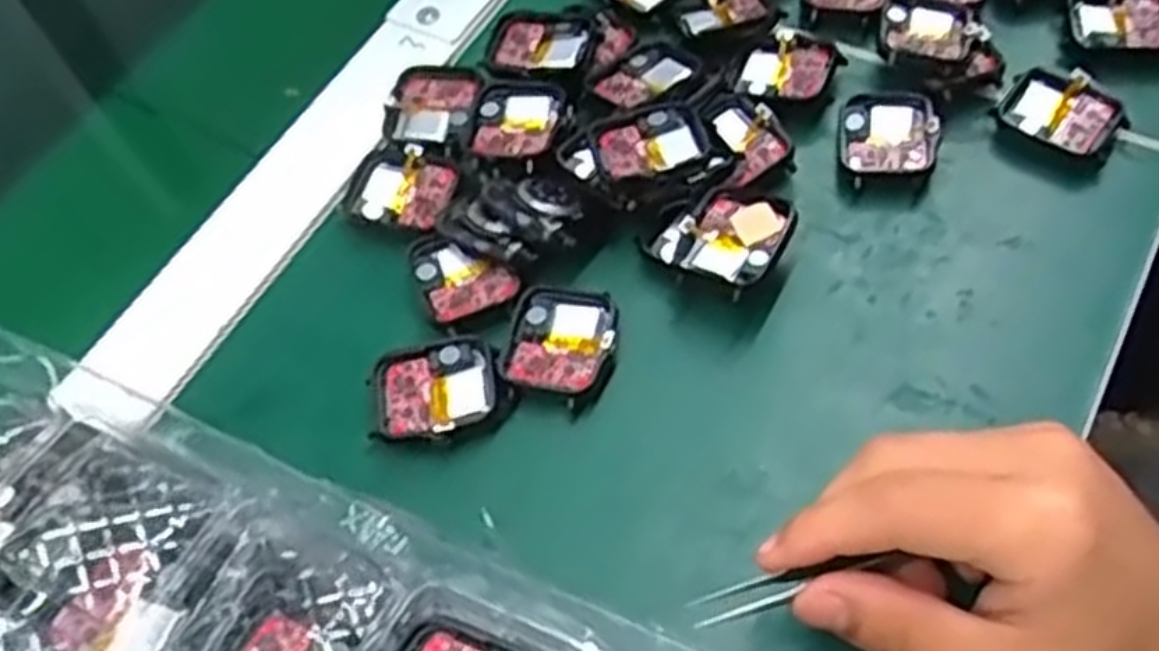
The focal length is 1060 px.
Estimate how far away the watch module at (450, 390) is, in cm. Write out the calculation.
Edge pixels: (374, 396), (513, 397)
True size ≈ 4.9 cm
Size in pixels = √((513 − 374)² + (397 − 396)²) = 139 px
Depth = focal length × true size ÷ size in pixels = 1060 × 4.9 ÷ 139 = 37.4 cm
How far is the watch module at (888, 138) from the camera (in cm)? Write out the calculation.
Edge pixels: (836, 138), (941, 138)
True size ≈ 4.2 cm
Size in pixels = 941 − 836 = 105 px
Depth = focal length × true size ÷ size in pixels = 1060 × 4.2 ÷ 105 = 42.4 cm
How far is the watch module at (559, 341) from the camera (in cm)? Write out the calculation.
Edge pixels: (607, 296), (572, 410)
True size ≈ 4.3 cm
Size in pixels = √((607 − 572)² + (410 − 296)²) = 119 px
Depth = focal length × true size ÷ size in pixels = 1060 × 4.3 ÷ 119 = 38.3 cm
